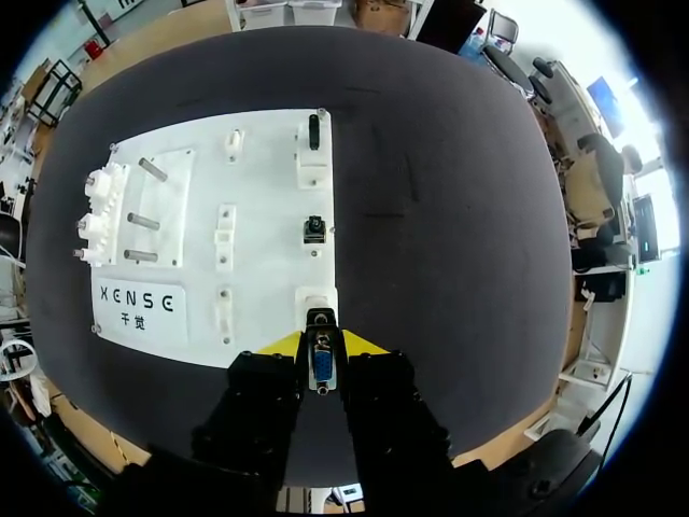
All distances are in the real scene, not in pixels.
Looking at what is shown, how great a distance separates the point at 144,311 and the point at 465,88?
0.52 metres

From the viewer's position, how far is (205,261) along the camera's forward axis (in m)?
0.18

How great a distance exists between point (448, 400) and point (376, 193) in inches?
9.80

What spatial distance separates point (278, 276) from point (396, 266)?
0.350 ft

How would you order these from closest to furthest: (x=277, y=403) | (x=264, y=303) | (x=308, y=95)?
(x=277, y=403)
(x=264, y=303)
(x=308, y=95)

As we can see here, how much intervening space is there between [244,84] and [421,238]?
0.27 meters

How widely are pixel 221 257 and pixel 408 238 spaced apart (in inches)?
6.76

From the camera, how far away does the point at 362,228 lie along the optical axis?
0.20 m

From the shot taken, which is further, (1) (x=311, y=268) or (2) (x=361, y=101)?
(2) (x=361, y=101)

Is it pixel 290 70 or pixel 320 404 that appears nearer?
pixel 320 404

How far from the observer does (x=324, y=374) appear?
99mm

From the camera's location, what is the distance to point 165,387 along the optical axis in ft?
0.54

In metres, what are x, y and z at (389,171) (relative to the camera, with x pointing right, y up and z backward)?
(0.057, 0.080, -0.214)

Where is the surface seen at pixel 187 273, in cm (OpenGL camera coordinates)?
(-13.0, -1.9, -17.6)

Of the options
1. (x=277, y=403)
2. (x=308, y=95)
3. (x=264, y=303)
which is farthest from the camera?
(x=308, y=95)

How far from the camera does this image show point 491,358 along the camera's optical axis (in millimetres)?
210

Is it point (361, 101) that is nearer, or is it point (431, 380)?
point (431, 380)

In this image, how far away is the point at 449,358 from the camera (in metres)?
0.20

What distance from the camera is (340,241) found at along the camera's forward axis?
0.20m

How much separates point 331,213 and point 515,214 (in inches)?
9.81

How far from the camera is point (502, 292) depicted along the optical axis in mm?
218

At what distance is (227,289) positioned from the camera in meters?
0.18

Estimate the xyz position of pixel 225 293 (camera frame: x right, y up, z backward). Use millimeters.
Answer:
(-91, -36, -179)
